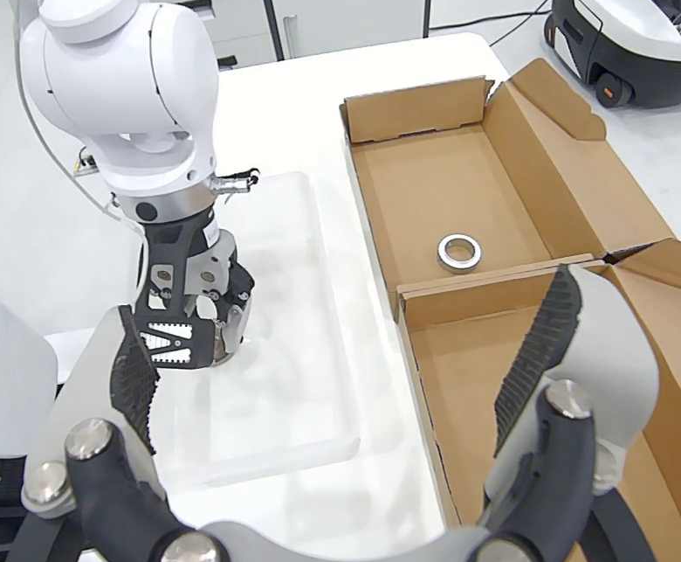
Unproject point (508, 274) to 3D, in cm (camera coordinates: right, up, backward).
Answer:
(16.3, 0.6, -41.3)

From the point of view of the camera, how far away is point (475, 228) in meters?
0.524

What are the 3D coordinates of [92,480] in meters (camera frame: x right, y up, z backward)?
(-0.043, -0.034, -0.072)

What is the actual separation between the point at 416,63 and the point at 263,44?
46.6 cm

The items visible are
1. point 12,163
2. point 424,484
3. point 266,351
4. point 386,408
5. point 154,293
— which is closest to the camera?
point 154,293

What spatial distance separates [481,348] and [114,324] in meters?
0.396

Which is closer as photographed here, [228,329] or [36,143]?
[228,329]

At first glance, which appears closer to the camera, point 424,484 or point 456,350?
point 424,484

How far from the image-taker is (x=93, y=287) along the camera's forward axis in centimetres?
136.4

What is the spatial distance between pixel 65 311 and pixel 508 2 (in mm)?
2403

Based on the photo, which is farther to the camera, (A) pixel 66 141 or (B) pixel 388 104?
(A) pixel 66 141

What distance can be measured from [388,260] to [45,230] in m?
1.495

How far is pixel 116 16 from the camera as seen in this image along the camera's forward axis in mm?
233

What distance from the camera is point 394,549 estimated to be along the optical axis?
35.5 cm

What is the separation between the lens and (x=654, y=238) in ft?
1.883

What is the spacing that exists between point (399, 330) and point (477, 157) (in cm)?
30.2

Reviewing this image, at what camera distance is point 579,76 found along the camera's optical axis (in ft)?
5.453

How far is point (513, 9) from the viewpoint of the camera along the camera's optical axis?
203.3cm

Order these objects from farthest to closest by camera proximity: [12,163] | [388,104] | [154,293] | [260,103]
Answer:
1. [12,163]
2. [260,103]
3. [388,104]
4. [154,293]

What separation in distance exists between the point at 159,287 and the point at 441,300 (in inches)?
9.99

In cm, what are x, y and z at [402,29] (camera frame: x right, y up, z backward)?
(14.0, 61.0, -100.5)

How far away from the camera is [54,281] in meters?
1.390

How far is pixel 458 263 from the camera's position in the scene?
484 millimetres
